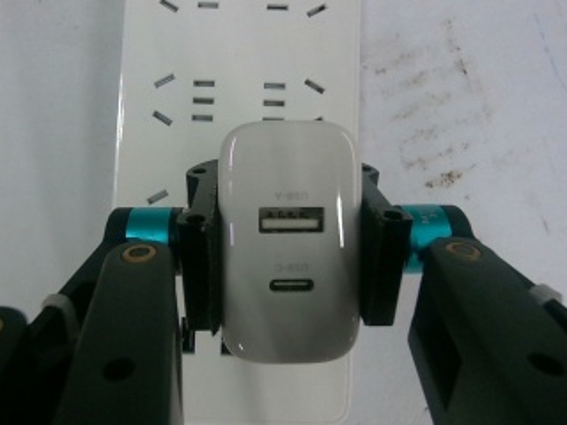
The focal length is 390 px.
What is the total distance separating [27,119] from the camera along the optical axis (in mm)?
157

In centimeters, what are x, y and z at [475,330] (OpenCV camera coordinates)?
(2.8, 1.7, 5.9)

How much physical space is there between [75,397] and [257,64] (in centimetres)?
12.1

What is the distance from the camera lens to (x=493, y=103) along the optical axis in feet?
0.579

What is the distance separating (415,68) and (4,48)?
18.1cm

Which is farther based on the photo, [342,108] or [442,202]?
[442,202]

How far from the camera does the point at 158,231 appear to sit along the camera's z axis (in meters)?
0.087

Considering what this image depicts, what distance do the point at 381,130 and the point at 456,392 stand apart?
0.125 m

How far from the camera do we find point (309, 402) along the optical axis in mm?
132

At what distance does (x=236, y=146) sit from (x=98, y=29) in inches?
4.58

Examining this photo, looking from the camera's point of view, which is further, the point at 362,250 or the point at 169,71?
the point at 169,71

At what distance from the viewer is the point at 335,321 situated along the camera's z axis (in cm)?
9.5

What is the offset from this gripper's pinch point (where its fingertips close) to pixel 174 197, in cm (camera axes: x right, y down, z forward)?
(-3.6, -1.2, 2.0)

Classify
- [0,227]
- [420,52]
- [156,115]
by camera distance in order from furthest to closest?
[420,52]
[0,227]
[156,115]

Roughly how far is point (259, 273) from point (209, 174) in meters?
0.032

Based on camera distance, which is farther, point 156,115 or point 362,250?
point 156,115

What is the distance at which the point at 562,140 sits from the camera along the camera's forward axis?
179 mm

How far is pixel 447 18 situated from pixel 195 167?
13.8 cm

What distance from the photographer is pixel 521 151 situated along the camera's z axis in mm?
177

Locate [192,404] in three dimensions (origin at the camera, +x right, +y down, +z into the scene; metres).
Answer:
(-0.031, 0.065, 0.128)

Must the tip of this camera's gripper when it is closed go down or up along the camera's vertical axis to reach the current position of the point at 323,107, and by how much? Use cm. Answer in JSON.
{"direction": "up", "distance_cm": 4.4}

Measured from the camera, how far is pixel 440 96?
0.174 meters

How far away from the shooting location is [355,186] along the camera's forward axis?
9.7cm

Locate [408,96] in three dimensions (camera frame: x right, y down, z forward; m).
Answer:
(0.054, -0.051, 0.173)

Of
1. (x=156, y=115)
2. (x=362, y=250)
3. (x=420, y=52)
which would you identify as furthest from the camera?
(x=420, y=52)

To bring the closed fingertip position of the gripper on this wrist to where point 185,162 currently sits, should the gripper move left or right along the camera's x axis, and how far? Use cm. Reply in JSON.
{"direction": "left", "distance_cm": 3.3}

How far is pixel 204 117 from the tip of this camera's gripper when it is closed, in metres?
0.053
